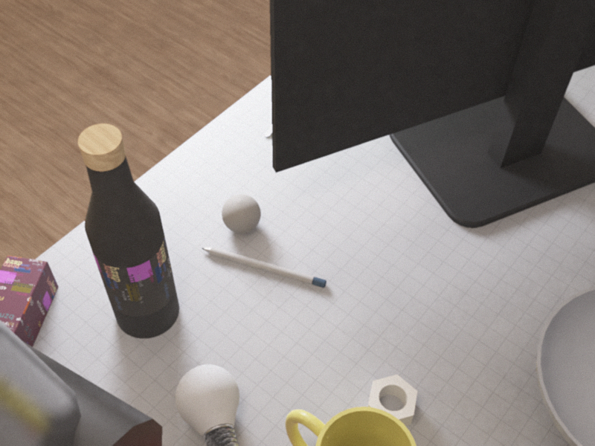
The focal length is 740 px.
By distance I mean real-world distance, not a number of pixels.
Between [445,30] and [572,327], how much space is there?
0.943ft

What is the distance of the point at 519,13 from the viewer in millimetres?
668

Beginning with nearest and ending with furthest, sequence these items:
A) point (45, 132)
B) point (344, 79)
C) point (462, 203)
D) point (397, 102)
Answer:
point (344, 79) → point (397, 102) → point (462, 203) → point (45, 132)

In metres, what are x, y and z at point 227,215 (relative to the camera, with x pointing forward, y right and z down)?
(0.732, -0.069, -0.008)

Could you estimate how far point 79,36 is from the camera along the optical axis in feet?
7.135

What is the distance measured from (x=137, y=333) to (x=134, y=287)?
0.078 metres

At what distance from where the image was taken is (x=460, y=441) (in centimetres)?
62.6

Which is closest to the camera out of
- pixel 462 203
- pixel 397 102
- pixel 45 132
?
pixel 397 102

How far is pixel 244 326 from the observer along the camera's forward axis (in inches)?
27.20

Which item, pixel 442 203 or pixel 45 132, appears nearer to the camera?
pixel 442 203

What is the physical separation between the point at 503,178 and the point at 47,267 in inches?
18.67

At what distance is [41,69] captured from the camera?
2.084 metres

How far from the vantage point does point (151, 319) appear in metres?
0.658

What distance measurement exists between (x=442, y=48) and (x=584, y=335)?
28.8 centimetres

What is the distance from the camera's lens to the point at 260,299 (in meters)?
0.710

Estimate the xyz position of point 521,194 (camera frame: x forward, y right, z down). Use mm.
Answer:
(782, 237, -30)

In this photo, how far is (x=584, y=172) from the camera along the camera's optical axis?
80.3 centimetres

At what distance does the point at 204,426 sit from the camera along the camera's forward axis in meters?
0.592

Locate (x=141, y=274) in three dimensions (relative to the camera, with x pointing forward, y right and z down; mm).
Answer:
(603, -127, 42)

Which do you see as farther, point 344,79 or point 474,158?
point 474,158

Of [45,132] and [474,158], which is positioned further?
[45,132]

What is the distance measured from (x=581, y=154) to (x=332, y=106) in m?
0.331

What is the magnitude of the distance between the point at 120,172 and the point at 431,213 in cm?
36.4
